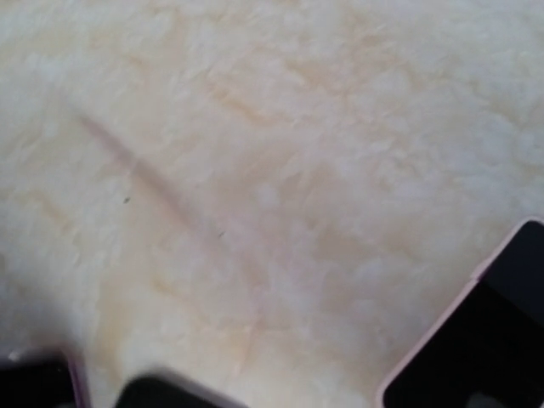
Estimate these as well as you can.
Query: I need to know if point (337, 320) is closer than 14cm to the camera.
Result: no
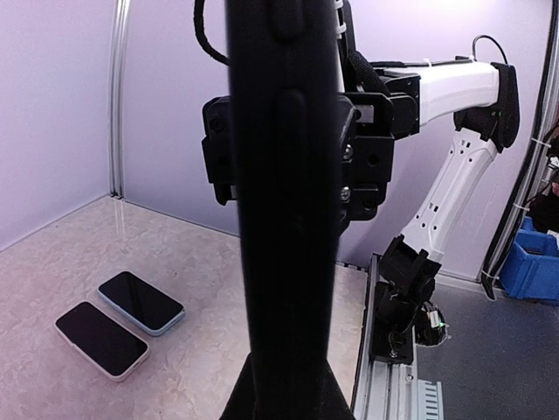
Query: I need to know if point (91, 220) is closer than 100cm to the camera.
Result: yes
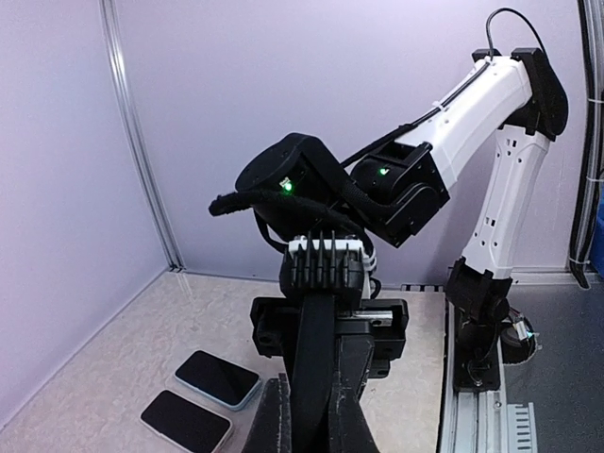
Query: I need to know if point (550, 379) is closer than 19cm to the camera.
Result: no
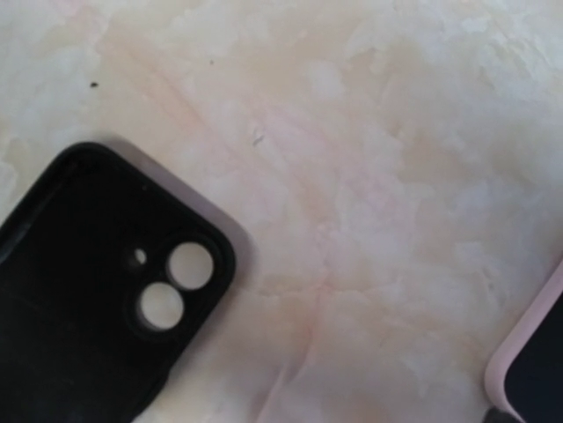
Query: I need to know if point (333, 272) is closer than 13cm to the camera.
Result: no
